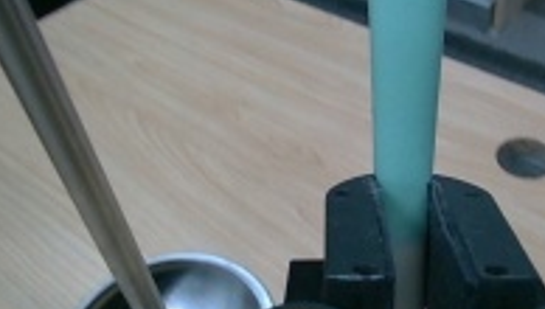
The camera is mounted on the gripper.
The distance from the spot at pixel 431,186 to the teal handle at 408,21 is 3 cm.
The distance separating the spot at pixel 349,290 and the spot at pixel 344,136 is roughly 46 cm.
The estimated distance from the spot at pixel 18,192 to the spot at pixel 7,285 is 9 cm.
